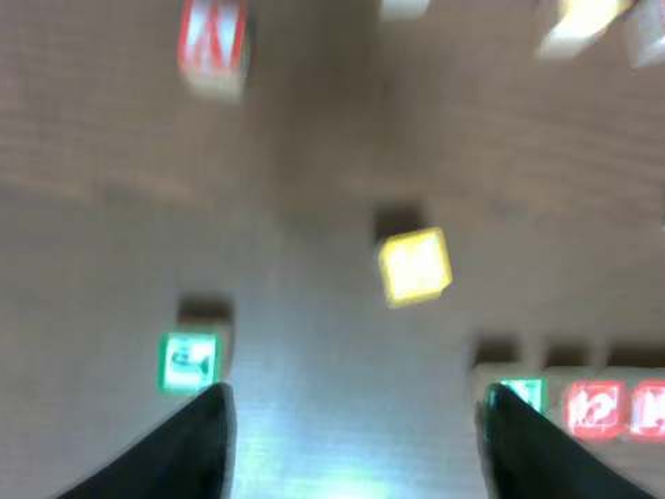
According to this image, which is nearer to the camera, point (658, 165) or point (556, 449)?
point (556, 449)

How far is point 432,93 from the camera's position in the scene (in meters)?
0.267

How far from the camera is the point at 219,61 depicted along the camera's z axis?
0.229 m

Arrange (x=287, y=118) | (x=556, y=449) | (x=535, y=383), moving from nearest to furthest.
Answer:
(x=556, y=449) → (x=535, y=383) → (x=287, y=118)

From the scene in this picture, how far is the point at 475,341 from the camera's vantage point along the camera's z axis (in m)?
0.267

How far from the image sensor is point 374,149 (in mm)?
265

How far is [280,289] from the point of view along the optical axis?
261 millimetres

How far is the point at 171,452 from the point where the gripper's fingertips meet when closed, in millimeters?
38

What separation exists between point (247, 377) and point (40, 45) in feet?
0.715

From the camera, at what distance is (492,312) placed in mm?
268

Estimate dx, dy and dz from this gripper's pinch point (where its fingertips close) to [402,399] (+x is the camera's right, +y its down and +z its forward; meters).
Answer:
(0.038, 0.055, 0.169)

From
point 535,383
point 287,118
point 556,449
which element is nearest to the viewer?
point 556,449

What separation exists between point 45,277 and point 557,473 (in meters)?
0.271

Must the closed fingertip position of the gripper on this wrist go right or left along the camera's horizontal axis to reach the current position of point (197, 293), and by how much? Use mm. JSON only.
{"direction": "left", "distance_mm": 80}

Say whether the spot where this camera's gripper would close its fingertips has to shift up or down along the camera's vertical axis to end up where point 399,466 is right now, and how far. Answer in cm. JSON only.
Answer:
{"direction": "down", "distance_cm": 9.4}

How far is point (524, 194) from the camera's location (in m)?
0.270

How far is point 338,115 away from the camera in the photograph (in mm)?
264

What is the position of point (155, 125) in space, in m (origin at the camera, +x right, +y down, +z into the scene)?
(-0.099, -0.070, 0.258)

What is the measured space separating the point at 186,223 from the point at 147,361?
0.080 metres

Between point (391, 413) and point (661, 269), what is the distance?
7.64 inches

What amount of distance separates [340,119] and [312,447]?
19.1 cm

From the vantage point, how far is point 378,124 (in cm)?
26.5

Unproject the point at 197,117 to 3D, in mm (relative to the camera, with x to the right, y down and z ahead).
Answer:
(-76, -75, 259)

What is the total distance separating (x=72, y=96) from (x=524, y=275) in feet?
0.921

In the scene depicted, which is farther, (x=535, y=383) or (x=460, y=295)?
(x=460, y=295)

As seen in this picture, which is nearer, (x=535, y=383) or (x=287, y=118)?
(x=535, y=383)

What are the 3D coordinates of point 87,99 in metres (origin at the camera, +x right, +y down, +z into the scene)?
(-0.136, -0.084, 0.256)
